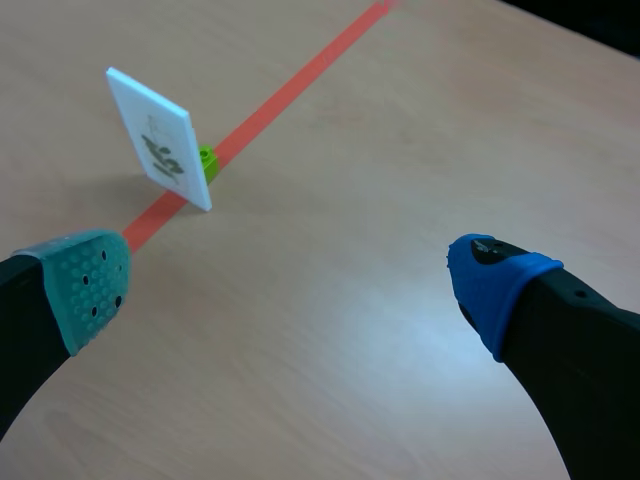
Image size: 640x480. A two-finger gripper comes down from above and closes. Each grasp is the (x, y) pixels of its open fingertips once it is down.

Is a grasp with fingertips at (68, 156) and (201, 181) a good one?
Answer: No

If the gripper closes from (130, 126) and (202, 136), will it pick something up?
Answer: No

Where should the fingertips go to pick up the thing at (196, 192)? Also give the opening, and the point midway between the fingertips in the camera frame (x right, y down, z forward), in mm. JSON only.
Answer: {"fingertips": [[96, 114], [219, 138]], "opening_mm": 85, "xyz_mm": [-113, -75, 260]}

